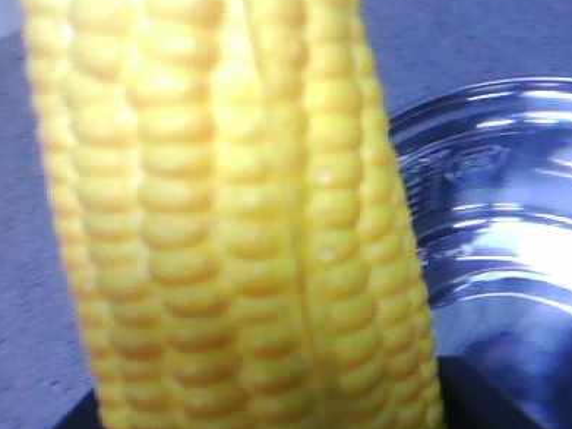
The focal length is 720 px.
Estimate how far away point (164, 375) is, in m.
0.083
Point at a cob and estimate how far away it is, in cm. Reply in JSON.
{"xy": [234, 229], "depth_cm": 7.8}
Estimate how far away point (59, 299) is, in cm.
43.3
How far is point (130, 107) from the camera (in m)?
0.075
